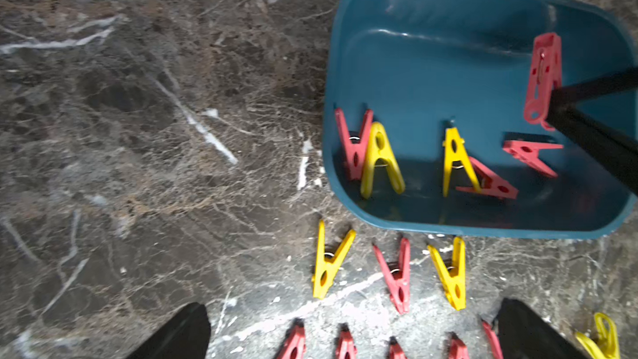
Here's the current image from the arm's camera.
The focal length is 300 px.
Which way is the red clothespin @ (x=290, y=358) from the fingertips, left or right, and how far? -> 4.6 cm to the left
Robot, how far forward along the gripper's axis is the red clothespin @ (x=290, y=358) from your fingertips? -> 7.4 cm
In gripper terms, how much left/right and up/down until the tool tip points at the yellow clothespin @ (x=606, y=350)? -> 24.2 cm to the right and 20.0 cm down
How far up or down in the gripper frame must the TCP shift to be aligned with the red clothespin @ (x=290, y=358)? -> 15.5 cm down
After going 20 cm forward, am I still short of the yellow clothespin @ (x=606, y=350)? True or false? -> False
